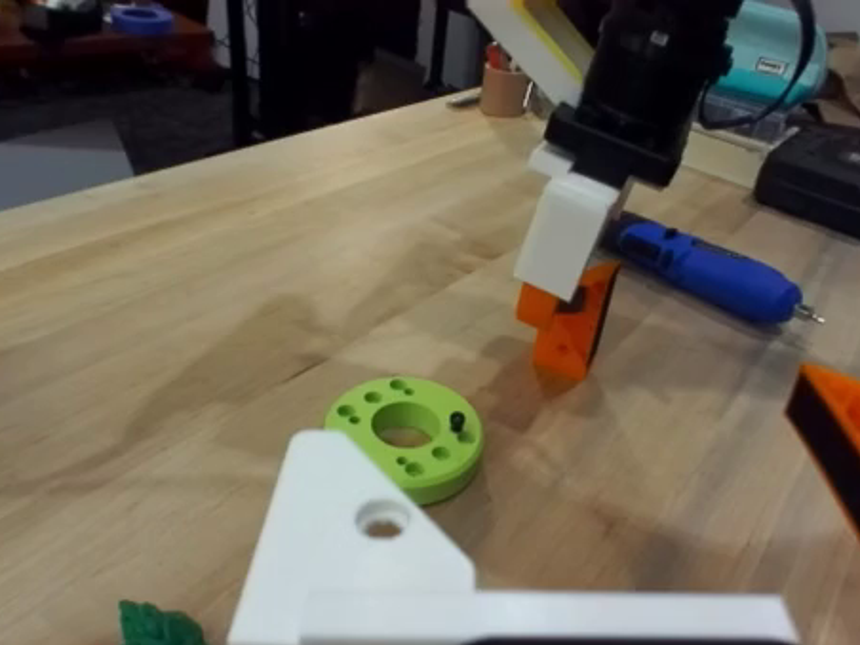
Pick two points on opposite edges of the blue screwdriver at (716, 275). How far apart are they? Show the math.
Physical span ≈ 4.1 cm
Edge pixels: (706, 299), (727, 252)
Span in the image = √((727 − 706)² + (299 − 252)²) = 51 px
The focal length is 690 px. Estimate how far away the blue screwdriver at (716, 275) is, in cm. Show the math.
Depth = focal length × physical span ÷ span in the image = 690 × 4.1 ÷ 51 = 55.5 cm
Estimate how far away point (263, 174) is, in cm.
67.5
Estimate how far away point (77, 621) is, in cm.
28.8
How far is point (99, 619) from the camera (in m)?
0.29
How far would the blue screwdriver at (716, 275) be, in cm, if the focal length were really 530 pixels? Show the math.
Depth = focal length × physical span ÷ span in the image = 530 × 4.1 ÷ 51 = 42.6 cm
